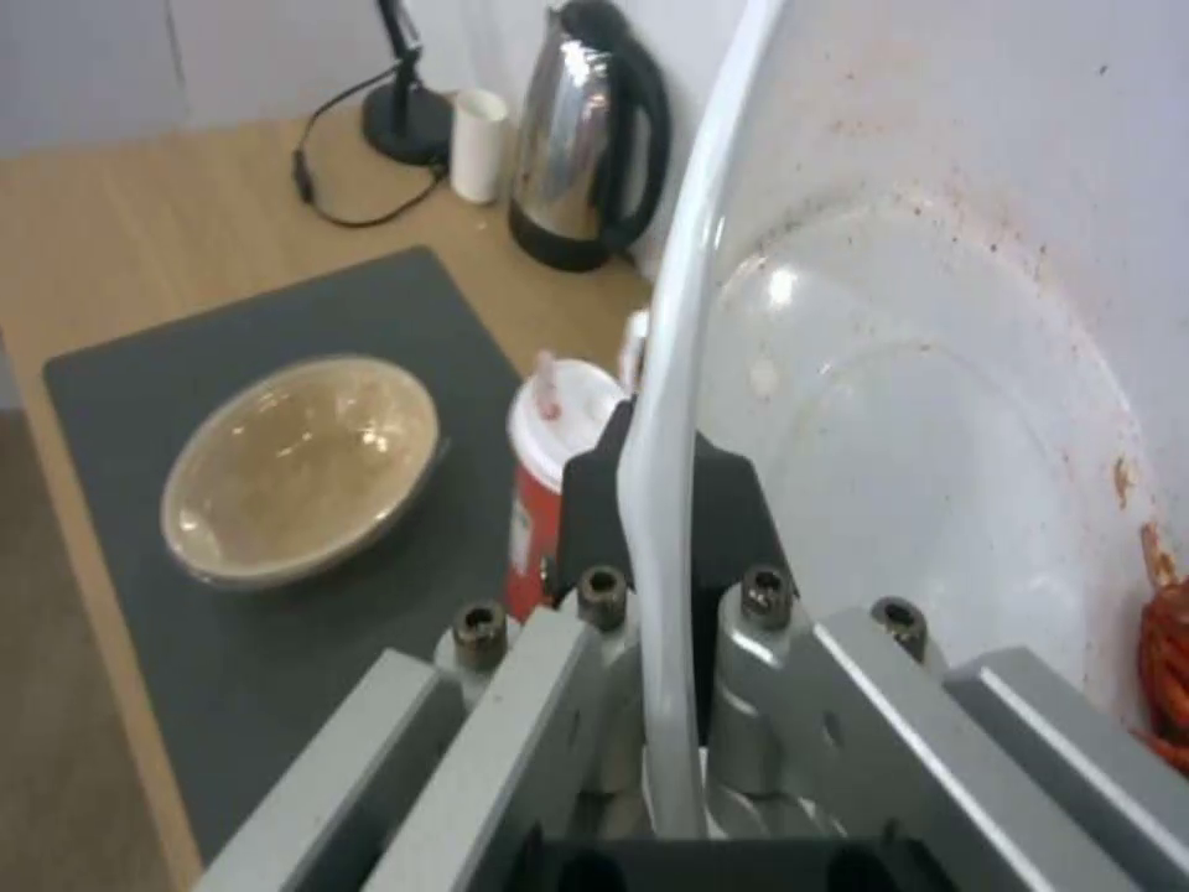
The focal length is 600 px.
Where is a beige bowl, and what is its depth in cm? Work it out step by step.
Position in the image: (291, 478)
Opposite edges: (248, 389), (350, 553)
Apparent size = √((350 - 248)² + (553 - 389)²) = 193 px
Actual size ≈ 15.2 cm
Depth = focal length × actual size / apparent size = 600 × 15.2 / 193 = 47.3 cm
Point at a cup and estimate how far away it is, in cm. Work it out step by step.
Position in the image: (481, 113)
Opposite edges: (452, 144), (503, 149)
Apparent size = √((503 - 452)² + (149 - 144)²) = 51 px
Actual size ≈ 7.0 cm
Depth = focal length × actual size / apparent size = 600 × 7.0 / 51 = 82.4 cm
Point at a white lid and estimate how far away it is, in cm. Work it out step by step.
Position in the image: (583, 394)
Opposite edges: (521, 463), (596, 366)
Apparent size = √((596 - 521)² + (463 - 366)²) = 123 px
Actual size ≈ 8.0 cm
Depth = focal length × actual size / apparent size = 600 × 8.0 / 123 = 39.0 cm
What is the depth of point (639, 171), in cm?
80.5
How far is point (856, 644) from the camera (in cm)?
7.7
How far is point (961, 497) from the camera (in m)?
0.18
